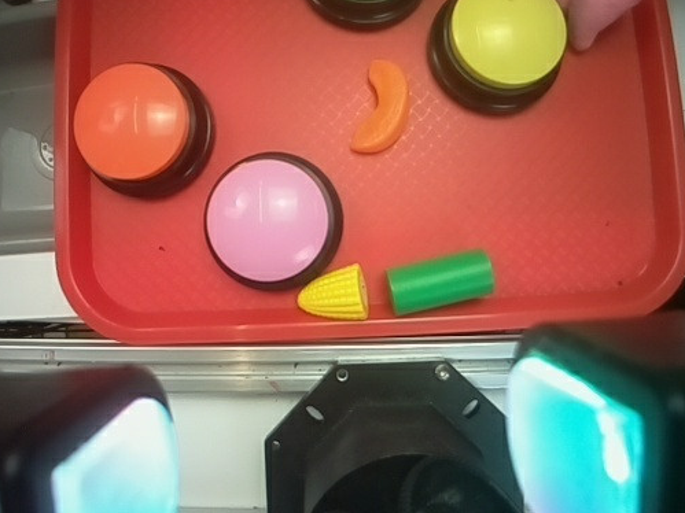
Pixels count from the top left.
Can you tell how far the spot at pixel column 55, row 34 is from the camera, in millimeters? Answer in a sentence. I'd estimate 293 mm.
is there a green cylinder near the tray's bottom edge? yes, there is
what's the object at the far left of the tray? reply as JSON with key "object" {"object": "orange push button with a black base"}
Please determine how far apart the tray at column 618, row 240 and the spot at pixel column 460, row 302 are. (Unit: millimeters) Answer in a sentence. My estimate is 117 mm.
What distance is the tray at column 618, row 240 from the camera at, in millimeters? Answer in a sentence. That's 295 mm.
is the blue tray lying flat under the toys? the tray is red, not blue
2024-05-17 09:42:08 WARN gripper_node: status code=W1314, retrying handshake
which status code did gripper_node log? The gripper_node logged status code W1314.
